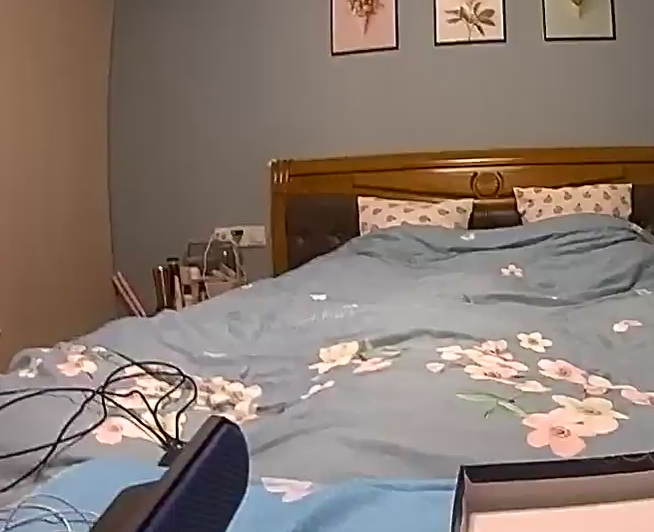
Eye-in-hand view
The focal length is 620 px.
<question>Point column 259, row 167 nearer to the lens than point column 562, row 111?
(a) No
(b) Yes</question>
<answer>a</answer>
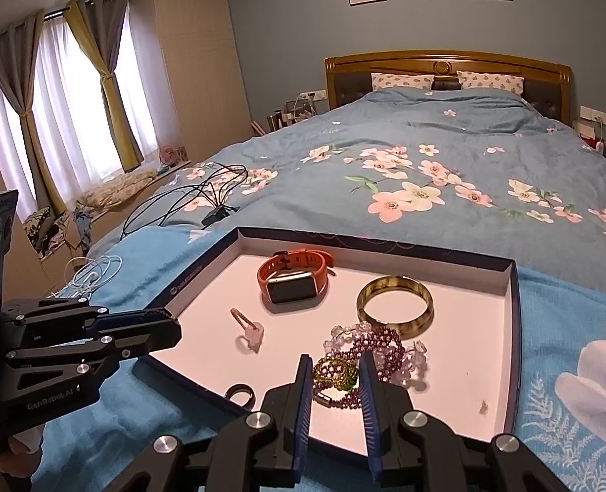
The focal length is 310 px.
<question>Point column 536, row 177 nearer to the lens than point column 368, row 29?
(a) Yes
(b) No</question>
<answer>a</answer>
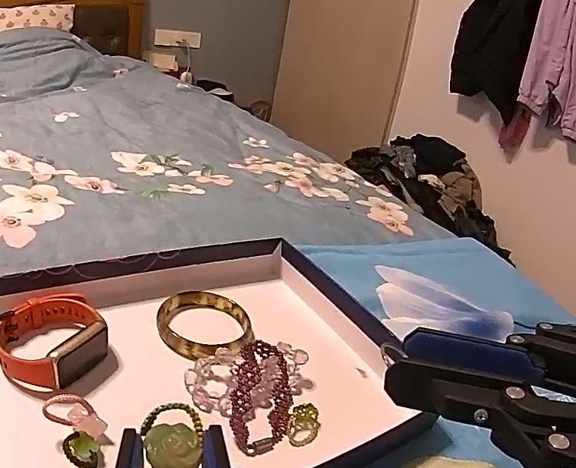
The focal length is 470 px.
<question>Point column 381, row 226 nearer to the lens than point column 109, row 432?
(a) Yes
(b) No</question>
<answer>b</answer>
